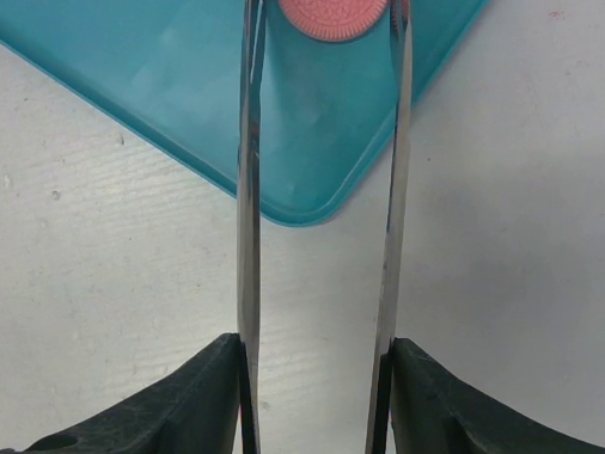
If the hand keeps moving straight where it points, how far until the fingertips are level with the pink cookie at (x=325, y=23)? Around 12.1 cm
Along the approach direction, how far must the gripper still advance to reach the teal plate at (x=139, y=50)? Around 12.3 cm
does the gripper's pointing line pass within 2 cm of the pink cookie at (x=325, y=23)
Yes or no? No
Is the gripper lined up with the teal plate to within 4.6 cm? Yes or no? No
